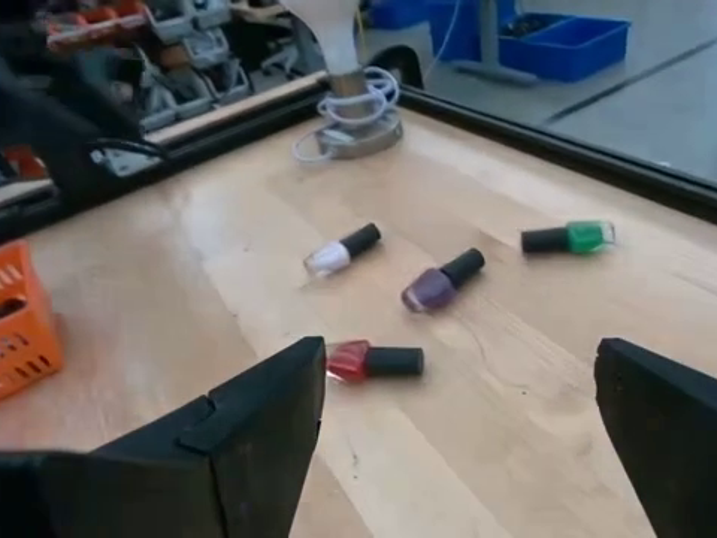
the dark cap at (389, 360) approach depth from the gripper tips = 13.9 cm
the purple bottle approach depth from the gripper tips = 18.8 cm
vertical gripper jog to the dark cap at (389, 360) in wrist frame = Down: 8.7 cm
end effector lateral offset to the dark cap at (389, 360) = Left: 2.3 cm
